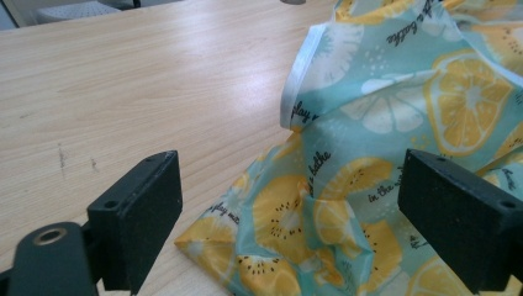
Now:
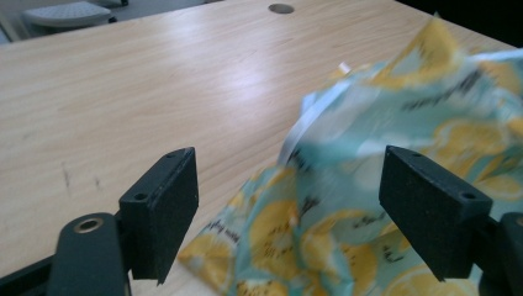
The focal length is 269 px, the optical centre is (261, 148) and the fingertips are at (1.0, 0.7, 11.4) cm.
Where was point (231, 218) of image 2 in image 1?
[235, 201]
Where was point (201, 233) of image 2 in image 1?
[202, 217]
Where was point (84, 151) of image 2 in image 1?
[82, 132]
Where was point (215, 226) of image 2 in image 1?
[217, 208]
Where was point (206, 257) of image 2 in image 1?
[207, 241]
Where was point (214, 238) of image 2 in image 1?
[215, 221]
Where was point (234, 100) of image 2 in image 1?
[242, 85]
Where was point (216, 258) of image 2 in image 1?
[217, 243]
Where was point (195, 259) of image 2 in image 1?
[194, 244]
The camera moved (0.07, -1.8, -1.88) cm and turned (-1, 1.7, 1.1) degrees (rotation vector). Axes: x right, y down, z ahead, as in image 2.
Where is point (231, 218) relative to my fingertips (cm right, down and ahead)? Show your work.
Match in image 1: (235, 201)
Lens distortion: small
Without the rotation = (235, 201) rotated by (1, -1.7, -1.1) degrees = (228, 197)
Shift in y = 197 - 218 = -21 px
Pixels from centre = 197 - 148 = 49 px
Depth = (focal length * move down - pixels from centre * move ahead) / shift = (269 * (-1.8) - 49 * (-1.88)) / (-21) = (-484.2 - (-92.12)) / (-21) = -392.08 / (-21) = 18.7 cm
Right of the camera = (x - centre x) * depth / focal length = (231 - 261) * 18.7 / 269 = -2.1 cm
Down from the camera = (y - centre y) * depth / focal length = (218 - 148) * 18.7 / 269 = 4.9 cm
From the fingertips = (right, down, depth) - fingertips = (-2.1, 4.9, 18.7) - (1.0, 0.7, 11.4) = (-3.1, 4.2, 7.3) cm
Between the fingers? no
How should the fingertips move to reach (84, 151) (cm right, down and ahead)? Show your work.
Match in image 1: (82, 132)
Lens distortion: small
Without the rotation = (82, 132) rotated by (1, -1.7, -1.1) degrees = (70, 130)
Shift in y = 130 - 151 = -21 px
Pixels from centre = 130 - 148 = -18 px
Depth = (focal length * move down - pixels from centre * move ahead) / shift = (269 * (-1.8) - (-18) * (-1.88)) / (-21) = (-484.2 - 33.84) / (-21) = -518.04 / (-21) = 24.7 cm
Right of the camera ≈ -16.5 cm
Down from the camera ≈ 0.3 cm
From the fingertips = (right, down, depth) - fingertips = (-16.5, 0.3, 24.7) - (1.0, 0.7, 11.4) = (-17.5, -0.4, 13.3) cm
Between the fingers? no
